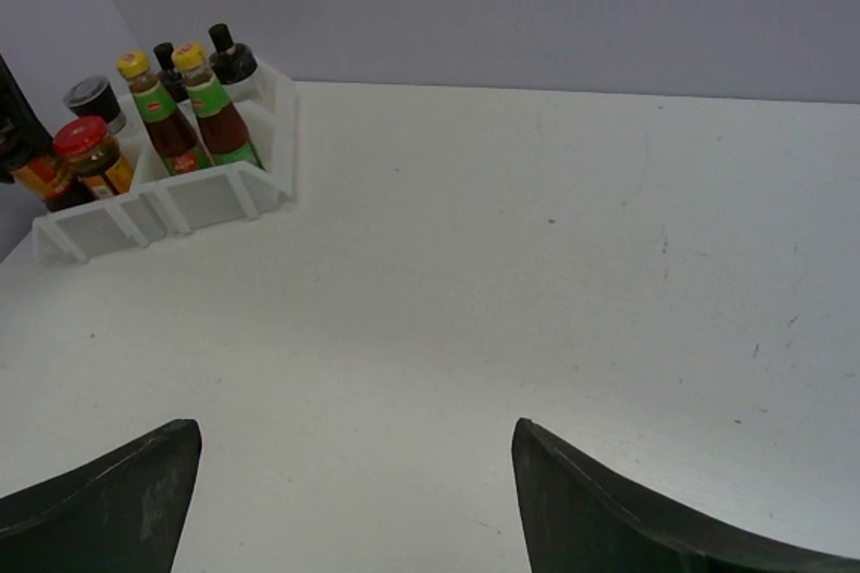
- What's the z-distance of the jar at 85,144 from the camera, in mm? Use a full sentence.
- The distance between the lens and the jar at 85,144 is 670 mm.
- Could you tell me the width of the jar at 85,144, in mm? Use a full sentence.
- Side to side, the width of the jar at 85,144 is about 59 mm.
